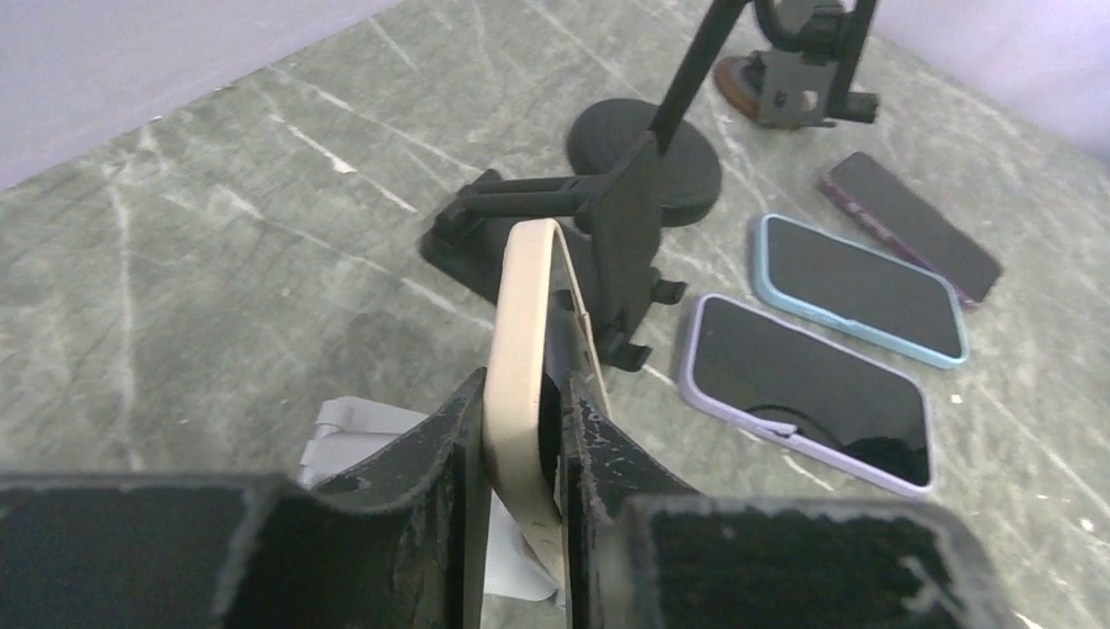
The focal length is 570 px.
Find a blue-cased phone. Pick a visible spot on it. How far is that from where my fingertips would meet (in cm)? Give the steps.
Where the fingertips would meet: pixel (530, 384), depth ≈ 14.9 cm
Blue-cased phone: pixel (858, 286), depth ≈ 37.2 cm
Forward = object depth − fingertip depth = 37.2 − 14.9 = 22.3 cm
Right of the fingertips ≈ 20.8 cm
Down from the fingertips ≈ -3.9 cm
Straight-line distance = √(forward² + right² + down²) = √(22.3² + 20.8² + (-3.9)²) = 30.7 cm
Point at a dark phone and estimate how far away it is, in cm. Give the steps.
Location: (910, 224)
Edge pixels: (834, 165), (988, 293)
Apparent size = √((988 − 834)² + (293 − 165)²) = 200 px
Physical size ≈ 14.7 cm
Depth = focal length × physical size ÷ apparent size = 570 × 14.7 ÷ 200 = 41.9 cm
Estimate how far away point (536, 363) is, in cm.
11.7
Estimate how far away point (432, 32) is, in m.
0.419
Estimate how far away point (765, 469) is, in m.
0.292
